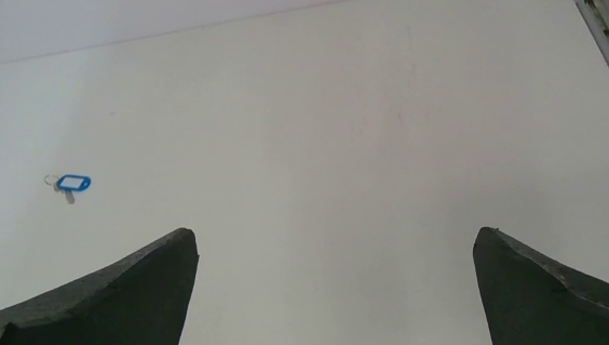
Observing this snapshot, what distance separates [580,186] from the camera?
1.394 feet

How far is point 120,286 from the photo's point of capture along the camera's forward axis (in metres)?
0.099

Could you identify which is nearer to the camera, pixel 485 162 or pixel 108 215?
pixel 485 162

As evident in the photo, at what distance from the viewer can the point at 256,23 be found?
73.4cm

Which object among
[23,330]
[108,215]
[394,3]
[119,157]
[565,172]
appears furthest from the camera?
[394,3]

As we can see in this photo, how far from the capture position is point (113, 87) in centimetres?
72.2

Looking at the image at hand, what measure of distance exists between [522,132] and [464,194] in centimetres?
10.1

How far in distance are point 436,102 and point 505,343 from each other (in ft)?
1.488

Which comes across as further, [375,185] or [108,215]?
[108,215]

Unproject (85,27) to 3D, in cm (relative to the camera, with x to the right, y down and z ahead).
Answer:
(-35.3, -23.5, 78.5)

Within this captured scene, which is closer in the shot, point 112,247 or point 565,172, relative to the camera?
point 565,172

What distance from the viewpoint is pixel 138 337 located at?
4.22 inches

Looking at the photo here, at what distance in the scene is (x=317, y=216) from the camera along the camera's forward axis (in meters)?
0.484

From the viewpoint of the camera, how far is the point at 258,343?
0.419m

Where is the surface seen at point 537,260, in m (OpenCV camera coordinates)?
(0.056, 0.021, 0.106)

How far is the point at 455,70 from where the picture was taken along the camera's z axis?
0.562 meters

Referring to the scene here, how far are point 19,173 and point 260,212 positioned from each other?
36.9 cm

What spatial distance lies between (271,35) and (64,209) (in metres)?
0.368

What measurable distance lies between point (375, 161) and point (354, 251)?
11.0cm

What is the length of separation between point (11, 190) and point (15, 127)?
0.132 m

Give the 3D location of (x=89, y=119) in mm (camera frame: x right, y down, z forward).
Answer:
(-307, -75, 690)

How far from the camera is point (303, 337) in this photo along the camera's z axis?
41.0 cm

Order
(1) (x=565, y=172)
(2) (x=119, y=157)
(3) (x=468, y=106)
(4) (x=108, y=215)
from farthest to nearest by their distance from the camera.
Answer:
1. (2) (x=119, y=157)
2. (4) (x=108, y=215)
3. (3) (x=468, y=106)
4. (1) (x=565, y=172)
